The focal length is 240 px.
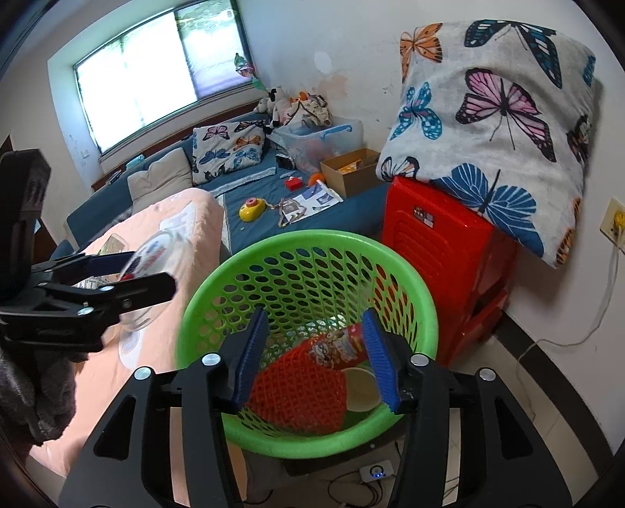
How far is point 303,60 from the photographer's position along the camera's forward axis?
45.54 inches

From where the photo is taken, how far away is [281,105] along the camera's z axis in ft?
5.119

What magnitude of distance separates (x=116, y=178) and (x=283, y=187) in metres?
1.705

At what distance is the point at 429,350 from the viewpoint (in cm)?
17.2

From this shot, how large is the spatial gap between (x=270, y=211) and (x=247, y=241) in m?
0.190

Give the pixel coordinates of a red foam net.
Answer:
(300, 390)

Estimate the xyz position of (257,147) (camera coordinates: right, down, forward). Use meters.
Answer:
(-0.439, -0.802, 1.684)

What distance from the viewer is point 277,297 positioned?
1.185 ft

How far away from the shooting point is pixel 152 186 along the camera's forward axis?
5.091ft

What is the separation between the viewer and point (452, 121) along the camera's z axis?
14.75 inches

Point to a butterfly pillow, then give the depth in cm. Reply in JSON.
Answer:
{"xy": [499, 117], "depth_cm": 27.9}

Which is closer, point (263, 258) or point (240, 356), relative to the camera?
point (240, 356)

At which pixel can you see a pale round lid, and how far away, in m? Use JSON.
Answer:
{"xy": [361, 389], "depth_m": 0.301}

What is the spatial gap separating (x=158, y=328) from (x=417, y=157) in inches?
22.05

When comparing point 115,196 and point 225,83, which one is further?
point 225,83

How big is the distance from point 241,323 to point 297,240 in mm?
143

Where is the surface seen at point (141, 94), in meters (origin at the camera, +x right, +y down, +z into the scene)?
(-1.904, -1.735, 1.701)

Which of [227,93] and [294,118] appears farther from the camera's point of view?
[227,93]

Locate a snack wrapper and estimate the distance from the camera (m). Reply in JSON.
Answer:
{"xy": [340, 345], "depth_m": 0.319}

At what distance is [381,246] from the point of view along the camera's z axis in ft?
0.905

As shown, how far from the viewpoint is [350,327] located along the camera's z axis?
33.4cm

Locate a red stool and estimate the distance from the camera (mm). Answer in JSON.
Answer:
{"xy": [441, 250], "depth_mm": 423}
